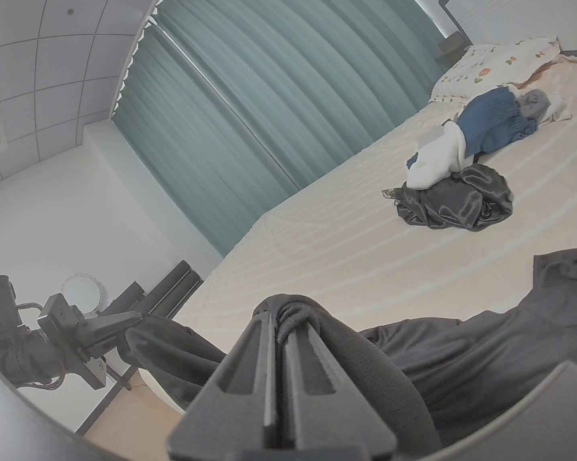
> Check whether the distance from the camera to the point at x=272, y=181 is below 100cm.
Nope
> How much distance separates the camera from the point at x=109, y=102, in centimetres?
192.0cm
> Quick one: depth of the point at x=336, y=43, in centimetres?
114.0cm
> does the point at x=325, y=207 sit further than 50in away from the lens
Nope
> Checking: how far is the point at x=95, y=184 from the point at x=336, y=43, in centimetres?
326.1cm
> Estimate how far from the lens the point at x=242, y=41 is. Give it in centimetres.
127.5cm
